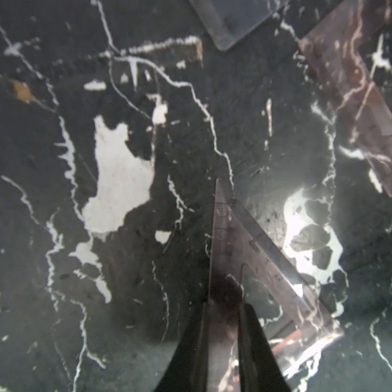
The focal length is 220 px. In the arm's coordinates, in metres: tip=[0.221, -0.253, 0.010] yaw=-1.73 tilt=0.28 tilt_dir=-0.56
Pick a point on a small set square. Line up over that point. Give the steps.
Small set square: at (258, 258)
Going straight down, the gripper lands at: (224, 312)
Gap right in the picture ≈ 0.014 m
Gap up in the picture ≈ 0.025 m
Picture right, in the arm's axes = (cos(yaw), sin(yaw)) = (cos(-1.73), sin(-1.73)) = (-0.159, -0.987)
Picture up, in the arm's axes = (-sin(yaw), cos(yaw)) = (0.987, -0.159)
Move = gap right × picture right + gap up × picture up = 0.014 × (-0.159, -0.987) + 0.025 × (0.987, -0.159) = (0.022, -0.018) m
Target = tip + move = (0.221, -0.253) + (0.022, -0.018) = (0.243, -0.271) m
Distance to move = √(0.022² + (-0.018)²) = 0.028 m
Lined up before moving (within 0.02 m)? 0.028 ≥ 0.02, so no
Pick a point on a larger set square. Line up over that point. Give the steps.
Larger set square: at (342, 84)
Going straight down, the gripper lands at: (224, 312)
Gap right in the picture ≈ 0.044 m
Gap up in the picture ≈ 0.089 m
Picture right, in the arm's axes = (cos(yaw), sin(yaw)) = (cos(-1.73), sin(-1.73)) = (-0.159, -0.987)
Picture up, in the arm's axes = (-sin(yaw), cos(yaw)) = (0.987, -0.159)
Move = gap right × picture right + gap up × picture up = 0.044 × (-0.159, -0.987) + 0.089 × (0.987, -0.159) = (0.081, -0.058) m
Target = tip + move = (0.221, -0.253) + (0.081, -0.058) = (0.302, -0.311) m
Distance to move = √(0.081² + (-0.058)²) = 0.100 m
Lined up before moving (within 0.02 m)? 0.100 ≥ 0.02, so no
